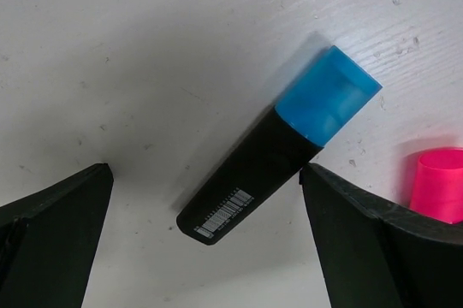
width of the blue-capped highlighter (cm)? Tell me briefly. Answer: Probably around 2.5 cm.
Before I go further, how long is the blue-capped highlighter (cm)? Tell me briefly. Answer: Approximately 10.3 cm.
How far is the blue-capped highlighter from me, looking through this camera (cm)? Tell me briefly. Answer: I'd estimate 12.2 cm.
